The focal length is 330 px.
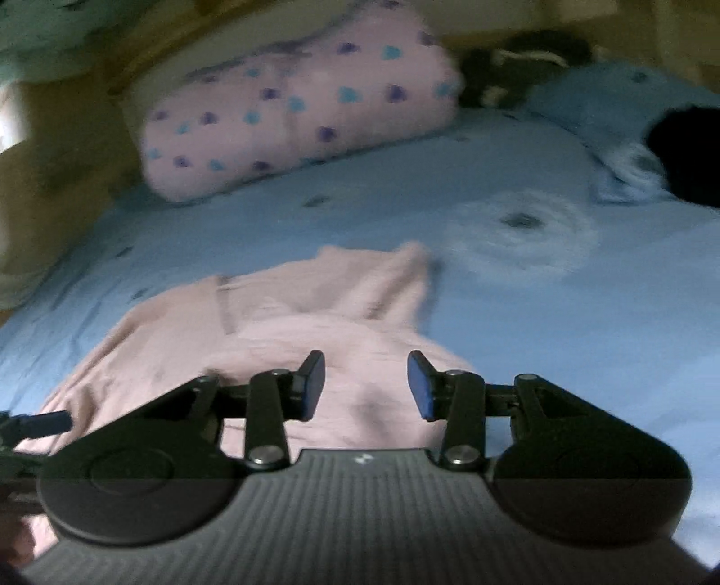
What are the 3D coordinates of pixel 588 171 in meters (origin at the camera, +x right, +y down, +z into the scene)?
(0.336, -0.163, 0.402)

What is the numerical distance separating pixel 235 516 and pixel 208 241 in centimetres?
63.8

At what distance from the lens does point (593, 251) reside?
0.891 feet

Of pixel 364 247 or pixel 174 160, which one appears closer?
pixel 364 247

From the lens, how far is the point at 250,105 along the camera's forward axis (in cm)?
68.4

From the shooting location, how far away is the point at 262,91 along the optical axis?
67.8 centimetres

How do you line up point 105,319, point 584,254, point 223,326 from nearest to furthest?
point 584,254 < point 223,326 < point 105,319

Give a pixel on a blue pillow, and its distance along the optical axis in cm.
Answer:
(621,104), 42.8 cm

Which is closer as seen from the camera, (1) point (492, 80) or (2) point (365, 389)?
(2) point (365, 389)

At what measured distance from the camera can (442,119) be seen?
2.287 feet

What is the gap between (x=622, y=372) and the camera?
0.17 metres

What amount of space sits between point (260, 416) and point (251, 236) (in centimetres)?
51.9

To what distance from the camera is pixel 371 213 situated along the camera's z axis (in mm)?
485

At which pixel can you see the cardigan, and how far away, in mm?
(288, 329), 221 mm

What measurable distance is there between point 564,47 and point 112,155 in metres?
1.85

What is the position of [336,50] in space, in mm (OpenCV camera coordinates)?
(-65, -518, 625)

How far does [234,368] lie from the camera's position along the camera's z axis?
0.668 feet

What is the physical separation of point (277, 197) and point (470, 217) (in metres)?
0.45

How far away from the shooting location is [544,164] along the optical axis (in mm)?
459
